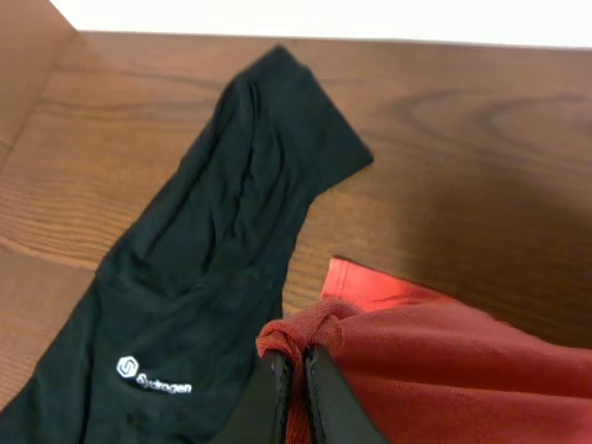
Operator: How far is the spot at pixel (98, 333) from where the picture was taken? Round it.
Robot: 17 inches.
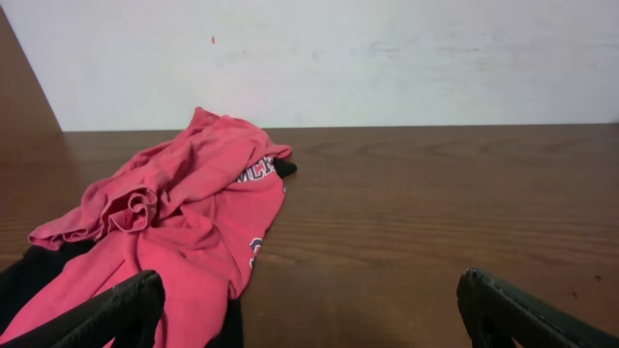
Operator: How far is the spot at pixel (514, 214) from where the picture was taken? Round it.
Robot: 15 inches.
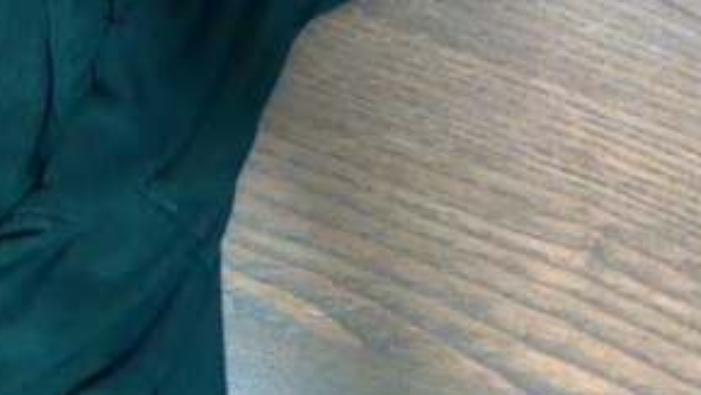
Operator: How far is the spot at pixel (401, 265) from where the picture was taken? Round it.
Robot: 14 inches.
